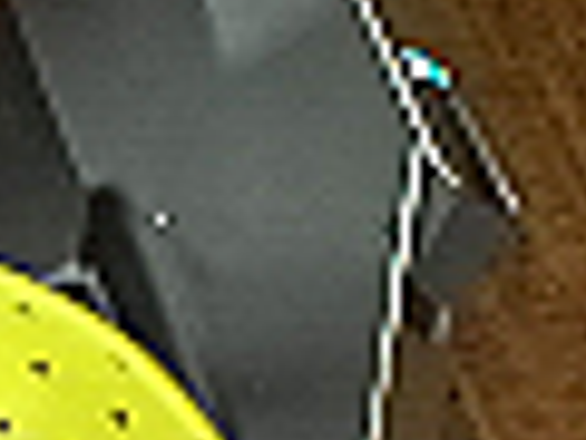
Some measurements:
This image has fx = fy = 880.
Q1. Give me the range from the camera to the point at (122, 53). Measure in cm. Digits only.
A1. 59.7

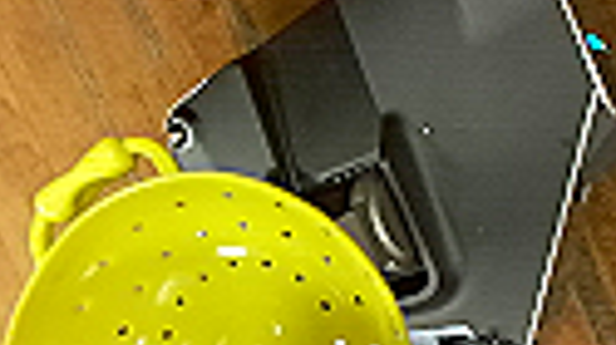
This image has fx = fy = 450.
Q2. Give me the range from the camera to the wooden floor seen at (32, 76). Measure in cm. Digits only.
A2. 152.1

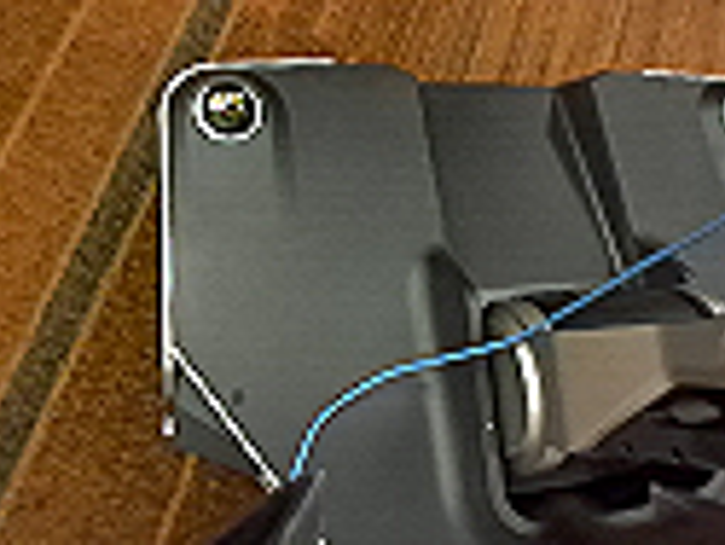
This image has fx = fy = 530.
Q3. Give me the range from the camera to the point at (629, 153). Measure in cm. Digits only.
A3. 52.3

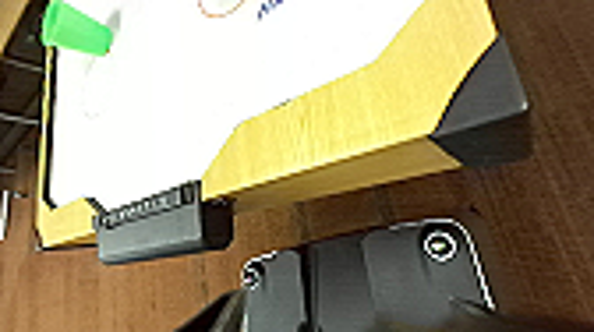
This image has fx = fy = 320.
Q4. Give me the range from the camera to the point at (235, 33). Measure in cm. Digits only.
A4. 33.5

